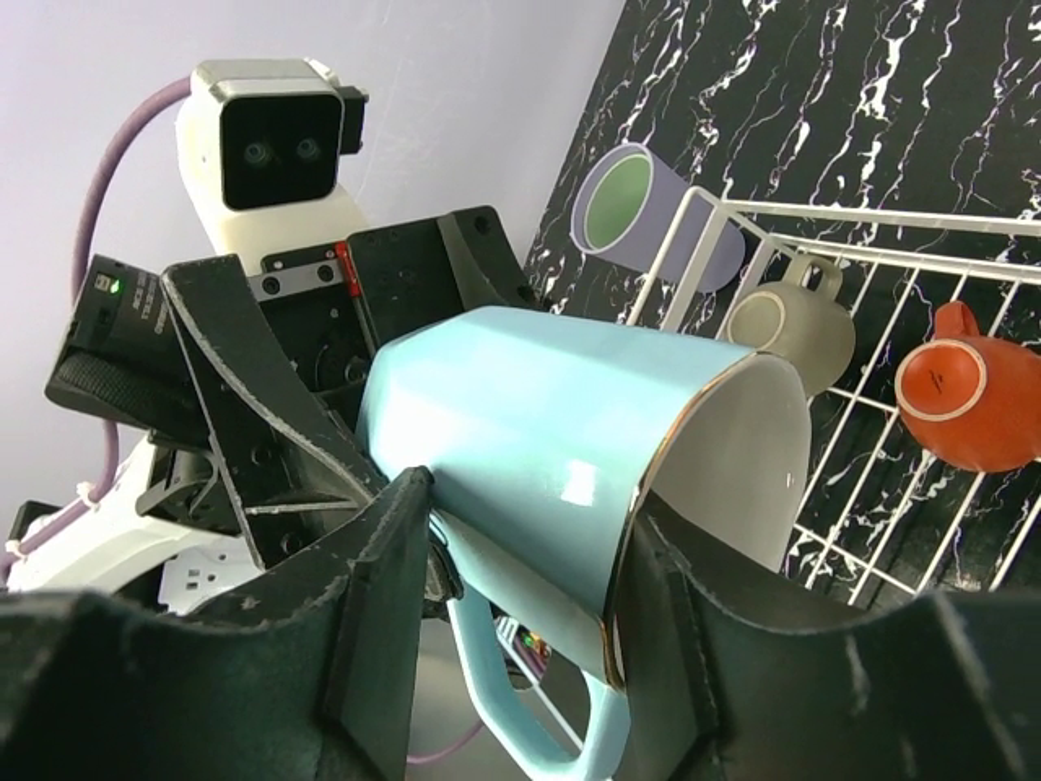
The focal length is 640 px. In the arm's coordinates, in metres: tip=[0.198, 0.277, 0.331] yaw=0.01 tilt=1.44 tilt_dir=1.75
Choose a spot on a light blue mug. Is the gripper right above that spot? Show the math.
Light blue mug: at (547, 422)
Where the gripper would land: (1031, 607)
Offset right in the image ~ 0.024 m (measured parallel to the ground, though from here the point appears left of the landing spot)
Offset up in the image ~ 0.003 m
Image right, in the arm's axes = (cos(yaw), sin(yaw)) = (cos(0.01), sin(0.01)) = (1.000, 0.010)
Image up, in the arm's axes = (-sin(yaw), cos(yaw)) = (-0.010, 1.000)
Move = offset right * image right + offset up * image up = 0.024 * (1.000, 0.010) + 0.003 * (-0.010, 1.000) = (0.024, 0.003) m
Target = tip + move = (0.198, 0.277) + (0.024, 0.003) = (0.222, 0.280) m
Length of the move = sqrt(0.024**2 + 0.003**2) = 0.024 m
Lined up (within 0.02 m)? 0.024 >= 0.02, so no
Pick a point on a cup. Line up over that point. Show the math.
Cup: at (792, 321)
Where the gripper would land: (1031, 607)
Offset right in the image ~ -0.034 m
Offset up in the image ~ 0.152 m
Image right, in the arm's axes = (cos(yaw), sin(yaw)) = (cos(0.01), sin(0.01)) = (1.000, 0.010)
Image up, in the arm's axes = (-sin(yaw), cos(yaw)) = (-0.010, 1.000)
Move = offset right * image right + offset up * image up = -0.034 * (1.000, 0.010) + 0.152 * (-0.010, 1.000) = (-0.036, 0.152) m
Target = tip + move = (0.198, 0.277) + (-0.036, 0.152) = (0.162, 0.429) m
Length of the move = sqrt((-0.036)**2 + 0.152**2) = 0.156 m
Lined up to begin with (within 0.02 m)? 0.156 >= 0.02, so no
